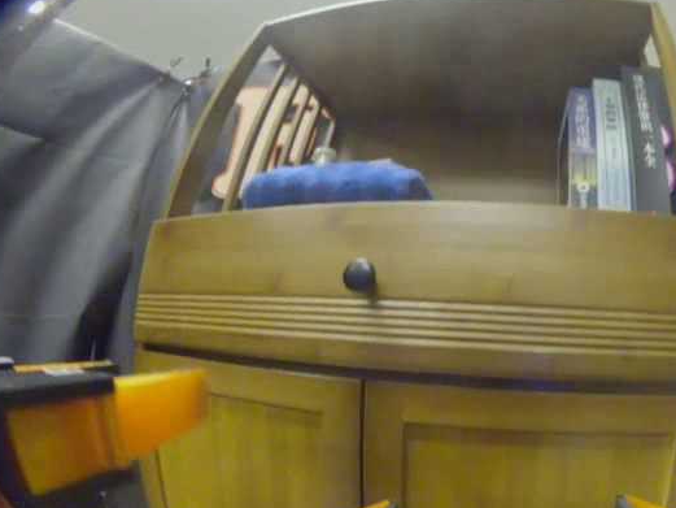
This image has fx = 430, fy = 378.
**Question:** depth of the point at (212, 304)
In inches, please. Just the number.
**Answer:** 13.6

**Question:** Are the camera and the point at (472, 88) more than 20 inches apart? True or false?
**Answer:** True.

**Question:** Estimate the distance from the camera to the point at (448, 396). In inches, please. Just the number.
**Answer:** 10.1

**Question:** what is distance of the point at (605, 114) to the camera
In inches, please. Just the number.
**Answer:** 16.0

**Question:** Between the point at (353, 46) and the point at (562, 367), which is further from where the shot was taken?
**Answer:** point at (353, 46)

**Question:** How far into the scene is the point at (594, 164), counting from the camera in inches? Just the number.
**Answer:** 15.6

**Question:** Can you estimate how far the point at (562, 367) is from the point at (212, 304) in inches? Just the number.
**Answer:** 11.1

